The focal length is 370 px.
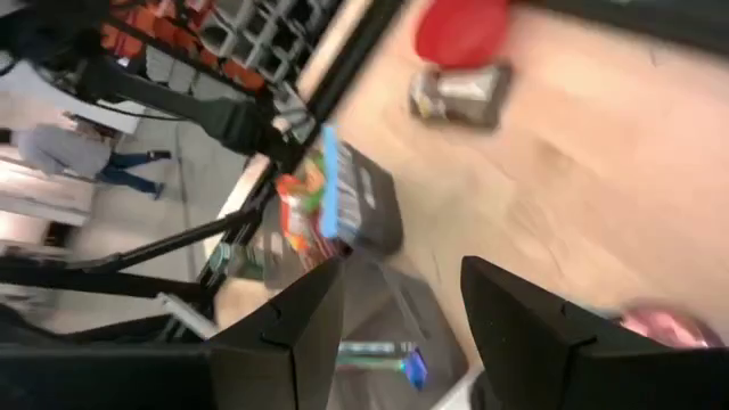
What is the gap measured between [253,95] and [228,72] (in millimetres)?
213

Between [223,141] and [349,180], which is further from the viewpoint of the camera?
[223,141]

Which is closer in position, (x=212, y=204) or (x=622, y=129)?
(x=622, y=129)

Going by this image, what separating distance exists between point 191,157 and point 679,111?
4.167 metres

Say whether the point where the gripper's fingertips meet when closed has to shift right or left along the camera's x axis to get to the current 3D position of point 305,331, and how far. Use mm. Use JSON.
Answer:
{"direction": "left", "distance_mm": 21}

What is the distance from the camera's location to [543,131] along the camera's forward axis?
36.0 cm

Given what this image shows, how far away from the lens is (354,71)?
0.624 m

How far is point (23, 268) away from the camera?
22.54 inches

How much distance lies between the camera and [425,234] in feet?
1.409

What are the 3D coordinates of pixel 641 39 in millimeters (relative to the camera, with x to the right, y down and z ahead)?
(240, -147, 318)

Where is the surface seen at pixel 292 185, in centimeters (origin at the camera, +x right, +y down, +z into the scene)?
(-9.4, -2.9, 46.9)

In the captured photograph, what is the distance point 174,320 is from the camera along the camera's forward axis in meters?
0.849

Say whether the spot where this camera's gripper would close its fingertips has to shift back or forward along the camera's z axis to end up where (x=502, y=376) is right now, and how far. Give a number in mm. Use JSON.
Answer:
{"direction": "back", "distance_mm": 29}

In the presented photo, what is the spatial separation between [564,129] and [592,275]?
13.8cm

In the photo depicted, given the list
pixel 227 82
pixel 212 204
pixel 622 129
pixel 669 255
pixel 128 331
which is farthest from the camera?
pixel 212 204

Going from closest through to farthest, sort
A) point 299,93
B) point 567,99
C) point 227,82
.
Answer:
1. point 567,99
2. point 299,93
3. point 227,82

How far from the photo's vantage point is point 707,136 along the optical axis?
26.7 cm

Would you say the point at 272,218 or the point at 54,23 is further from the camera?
the point at 272,218

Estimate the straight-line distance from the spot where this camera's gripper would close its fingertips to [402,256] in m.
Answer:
0.340

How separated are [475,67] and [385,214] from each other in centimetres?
20.1

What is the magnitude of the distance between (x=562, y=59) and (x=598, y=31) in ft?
0.121

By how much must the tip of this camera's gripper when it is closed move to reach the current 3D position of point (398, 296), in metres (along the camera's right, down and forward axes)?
(0.018, 0.062, 0.225)

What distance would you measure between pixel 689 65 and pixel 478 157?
0.185 meters

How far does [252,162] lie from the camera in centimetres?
81.7

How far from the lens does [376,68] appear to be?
0.595m

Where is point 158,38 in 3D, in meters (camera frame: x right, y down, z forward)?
(-1.278, -1.045, 2.248)

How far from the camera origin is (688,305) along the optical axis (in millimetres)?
249
